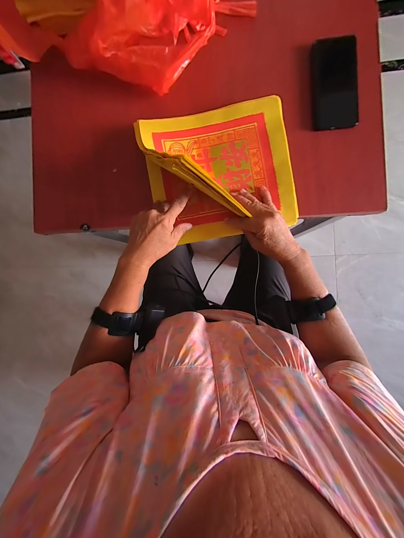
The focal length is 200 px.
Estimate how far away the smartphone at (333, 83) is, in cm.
36.4
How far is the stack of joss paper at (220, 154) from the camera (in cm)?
31.3
